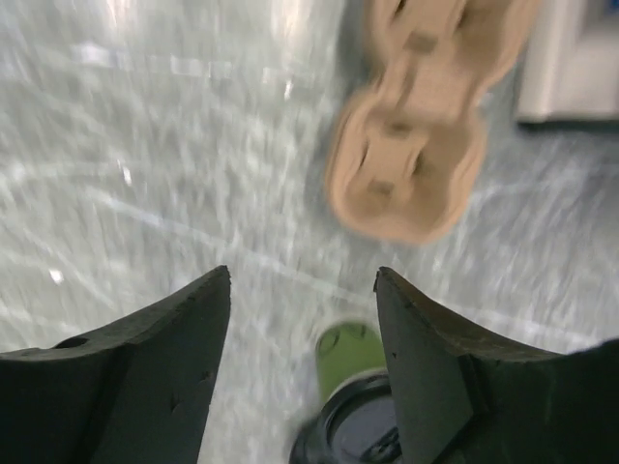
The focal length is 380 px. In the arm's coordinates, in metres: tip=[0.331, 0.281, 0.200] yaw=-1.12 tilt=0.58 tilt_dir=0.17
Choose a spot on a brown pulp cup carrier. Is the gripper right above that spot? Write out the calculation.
Brown pulp cup carrier: pixel (409, 149)
Going straight down, the gripper lands at: (273, 183)
Offset right in the image ≈ 0.105 m
Offset up in the image ≈ 0.030 m
Image right, in the arm's axes = (cos(yaw), sin(yaw)) = (cos(-1.12), sin(-1.12)) = (0.436, -0.900)
Image up, in the arm's axes = (-sin(yaw), cos(yaw)) = (0.900, 0.436)
Move = offset right × image right + offset up × image up = 0.105 × (0.436, -0.900) + 0.030 × (0.900, 0.436) = (0.073, -0.081) m
Target = tip + move = (0.331, 0.281) + (0.073, -0.081) = (0.404, 0.200) m
Length of the move = √(0.073² + (-0.081)²) = 0.109 m
Lined up (within 0.02 m)? 0.109 ≥ 0.02, so no
